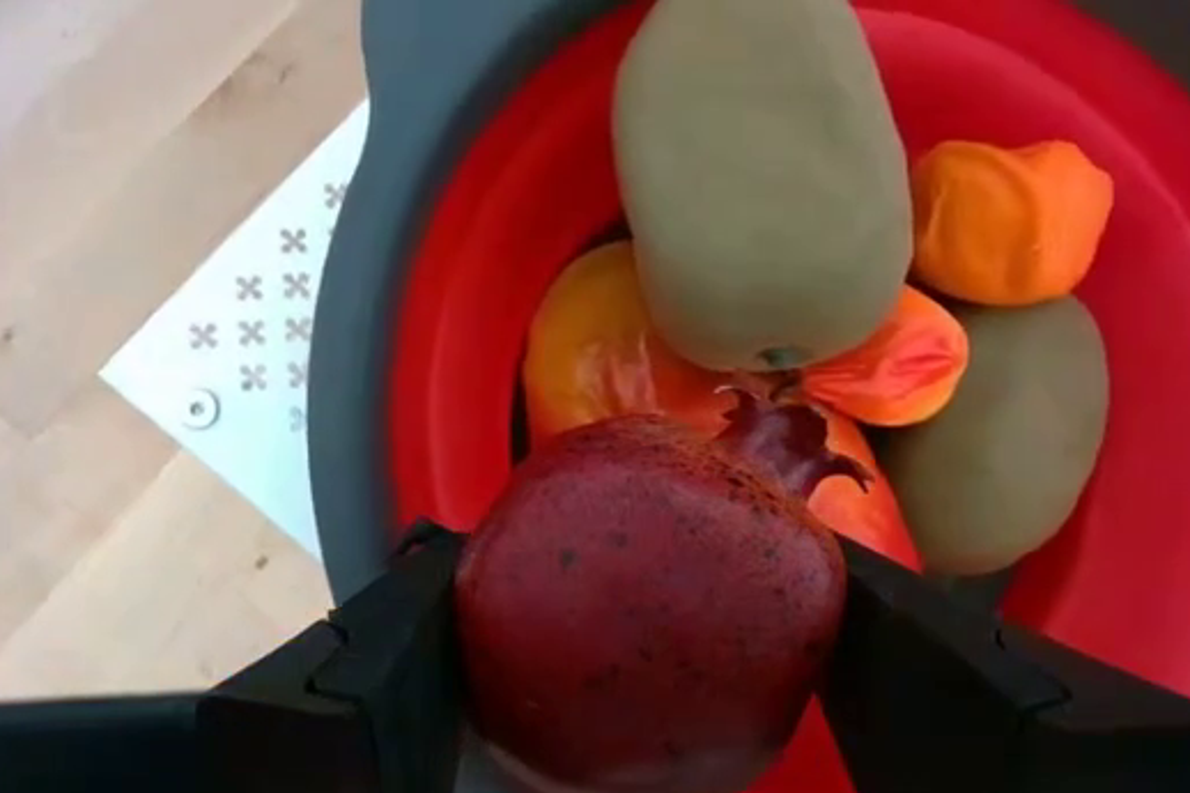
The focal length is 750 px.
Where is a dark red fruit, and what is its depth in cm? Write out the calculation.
Location: (648, 603)
Opposite edges: (469, 537), (804, 704)
Span in the image = sqrt((804 - 469)^2 + (704 - 537)^2) = 374 px
True span: about 4.1 cm
Depth = focal length * true span / span in the image = 750 * 4.1 / 374 = 8.2 cm
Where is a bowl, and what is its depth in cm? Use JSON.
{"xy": [1184, 573], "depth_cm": 15.9}
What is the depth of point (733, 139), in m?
0.118
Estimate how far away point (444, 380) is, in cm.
13.2
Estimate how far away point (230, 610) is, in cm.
30.4
